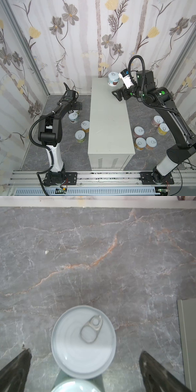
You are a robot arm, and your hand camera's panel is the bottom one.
In this image, is the white-lidded can near (83, 341) less than 1.6 cm from the tips of the fingers? Write 1 for yes and 0 for no.
0
